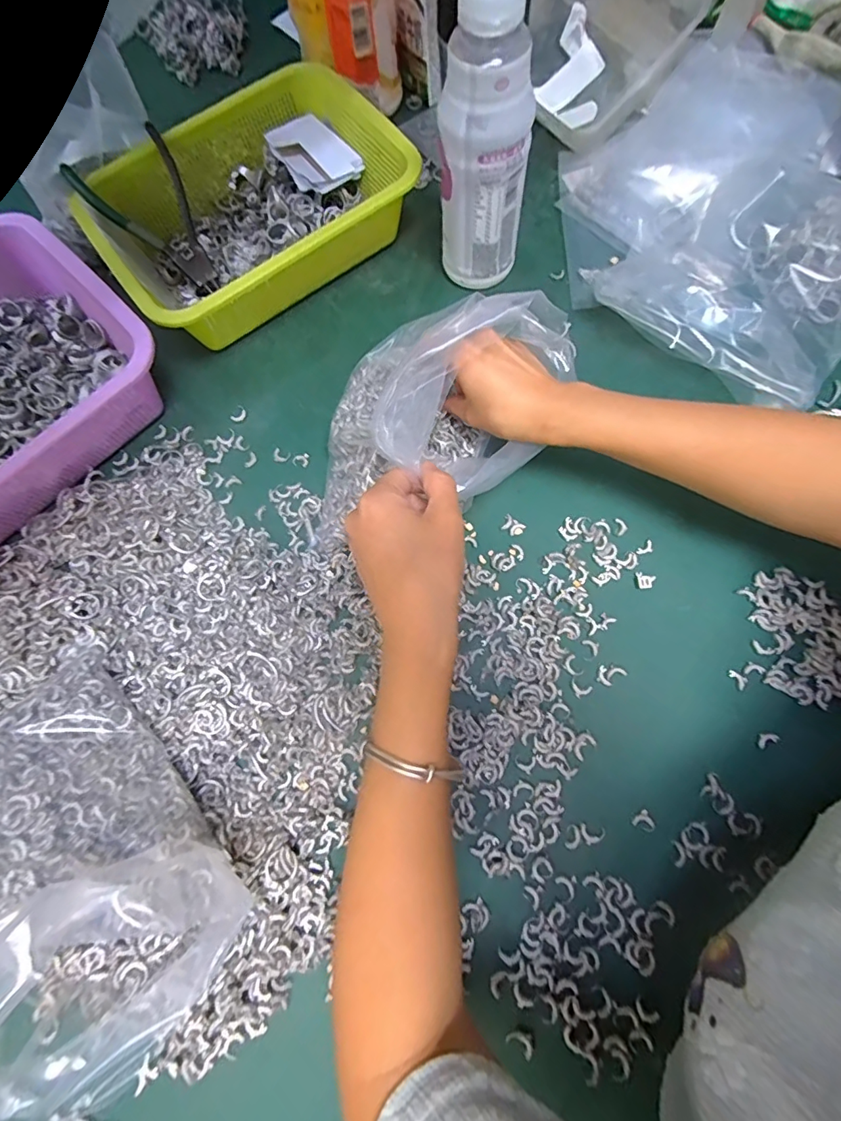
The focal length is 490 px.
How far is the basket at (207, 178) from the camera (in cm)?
45.1
